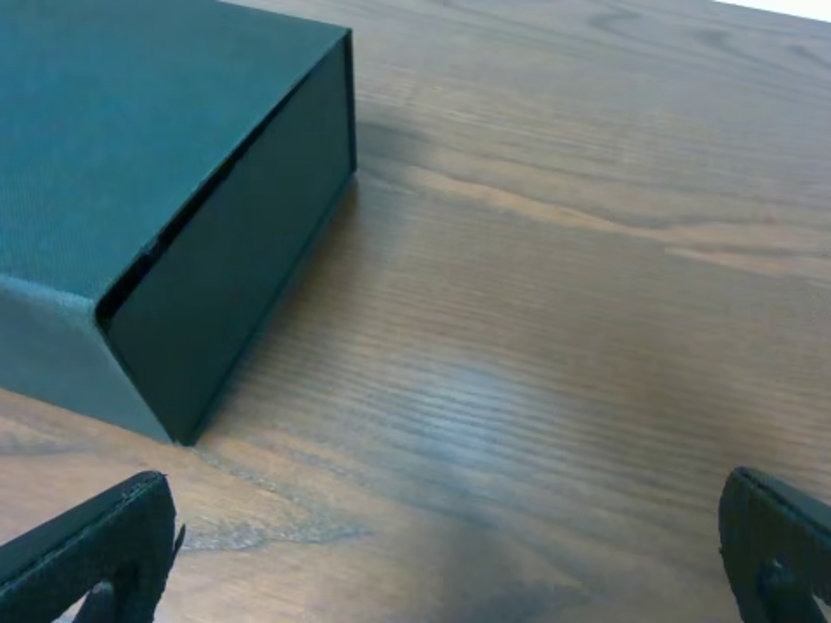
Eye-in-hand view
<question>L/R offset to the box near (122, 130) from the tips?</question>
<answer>left: 108 mm</answer>
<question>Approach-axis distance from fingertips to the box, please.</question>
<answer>about 125 mm</answer>
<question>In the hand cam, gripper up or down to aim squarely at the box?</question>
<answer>up</answer>
